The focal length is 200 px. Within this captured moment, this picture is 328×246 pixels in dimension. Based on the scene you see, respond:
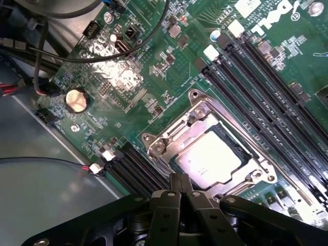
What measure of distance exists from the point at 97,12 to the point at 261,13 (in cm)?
12.7

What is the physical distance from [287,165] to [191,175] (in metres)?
0.077

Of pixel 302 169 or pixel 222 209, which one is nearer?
pixel 222 209

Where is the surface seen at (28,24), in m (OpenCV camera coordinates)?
(-0.122, -0.091, 0.180)

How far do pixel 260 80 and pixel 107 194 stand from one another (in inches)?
6.55

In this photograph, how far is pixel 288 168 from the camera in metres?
0.162

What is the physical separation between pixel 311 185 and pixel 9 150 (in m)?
0.240

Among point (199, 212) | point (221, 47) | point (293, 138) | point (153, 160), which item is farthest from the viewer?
point (153, 160)

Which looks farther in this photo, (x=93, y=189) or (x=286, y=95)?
(x=93, y=189)

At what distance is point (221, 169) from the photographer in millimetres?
167

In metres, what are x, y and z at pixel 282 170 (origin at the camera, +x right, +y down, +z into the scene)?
(0.098, 0.037, 0.164)

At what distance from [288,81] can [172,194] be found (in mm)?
115

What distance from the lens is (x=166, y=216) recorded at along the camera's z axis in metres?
0.087

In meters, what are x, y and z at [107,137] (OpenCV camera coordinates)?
(-0.053, 0.011, 0.189)

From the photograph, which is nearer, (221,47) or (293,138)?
(221,47)

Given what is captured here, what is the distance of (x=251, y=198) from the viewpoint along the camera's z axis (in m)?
0.178

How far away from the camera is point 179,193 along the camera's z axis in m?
0.113

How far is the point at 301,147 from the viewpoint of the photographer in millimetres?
154

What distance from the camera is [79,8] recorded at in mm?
171

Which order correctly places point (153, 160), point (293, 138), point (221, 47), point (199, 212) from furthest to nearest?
point (153, 160) > point (293, 138) > point (221, 47) > point (199, 212)

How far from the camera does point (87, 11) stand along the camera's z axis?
4.82 inches

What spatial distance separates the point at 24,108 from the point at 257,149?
0.211 meters

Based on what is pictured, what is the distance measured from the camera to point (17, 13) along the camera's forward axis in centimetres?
17.9
